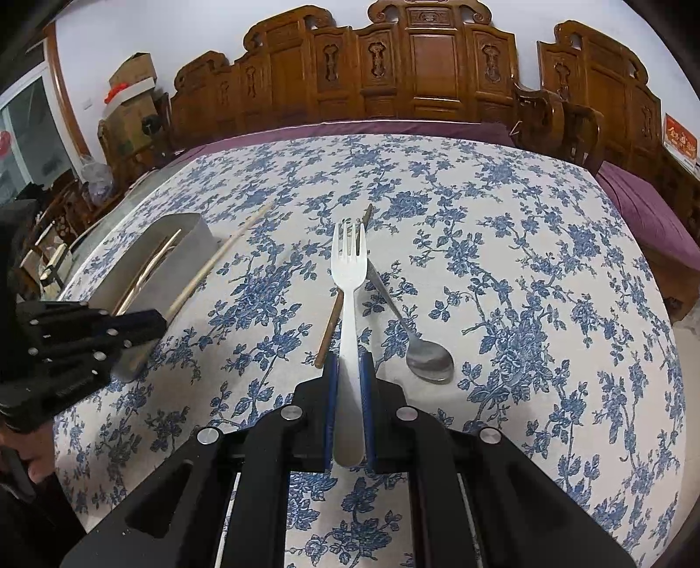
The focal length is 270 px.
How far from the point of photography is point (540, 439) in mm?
125

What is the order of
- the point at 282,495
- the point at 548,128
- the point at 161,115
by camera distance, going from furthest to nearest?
1. the point at 161,115
2. the point at 548,128
3. the point at 282,495

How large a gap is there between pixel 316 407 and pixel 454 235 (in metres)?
0.23

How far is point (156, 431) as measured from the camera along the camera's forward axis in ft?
0.54

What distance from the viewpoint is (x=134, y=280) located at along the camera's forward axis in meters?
0.26

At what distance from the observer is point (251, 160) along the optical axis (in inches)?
20.69

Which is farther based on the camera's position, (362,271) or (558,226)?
(558,226)

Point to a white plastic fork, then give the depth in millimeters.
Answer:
(349, 271), 178 millimeters

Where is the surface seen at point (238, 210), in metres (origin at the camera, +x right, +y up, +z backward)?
(-0.166, 0.128, -0.370)

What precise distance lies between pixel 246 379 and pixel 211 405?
3.7cm

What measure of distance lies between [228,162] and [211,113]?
1190mm

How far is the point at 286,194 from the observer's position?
1.216 ft

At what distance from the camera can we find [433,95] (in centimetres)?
83.9

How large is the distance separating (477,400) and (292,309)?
0.16 metres

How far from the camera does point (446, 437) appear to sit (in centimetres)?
6.7

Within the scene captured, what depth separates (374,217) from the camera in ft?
0.97

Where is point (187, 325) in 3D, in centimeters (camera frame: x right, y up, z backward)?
(-16.2, -3.1, -23.7)

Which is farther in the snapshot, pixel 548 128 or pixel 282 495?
pixel 548 128
